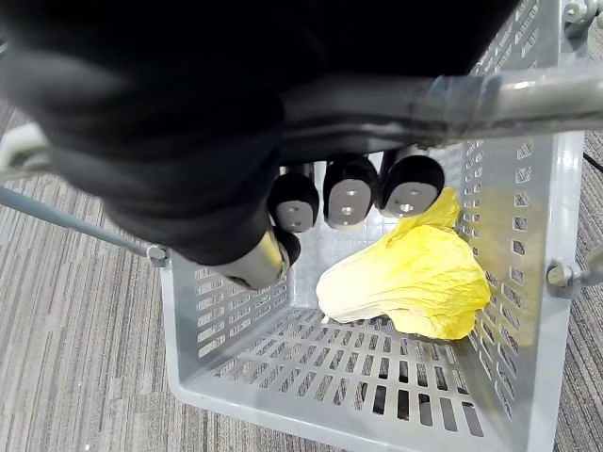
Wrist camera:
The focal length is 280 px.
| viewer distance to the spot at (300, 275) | 0.40 meters. |
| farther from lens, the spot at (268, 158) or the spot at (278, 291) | The spot at (278, 291). |
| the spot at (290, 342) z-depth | 0.31 meters. |
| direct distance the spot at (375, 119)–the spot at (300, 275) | 0.34 meters. |
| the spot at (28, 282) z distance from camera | 0.93 meters. |
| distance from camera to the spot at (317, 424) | 0.21 meters. |
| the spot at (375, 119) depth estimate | 0.07 meters. |
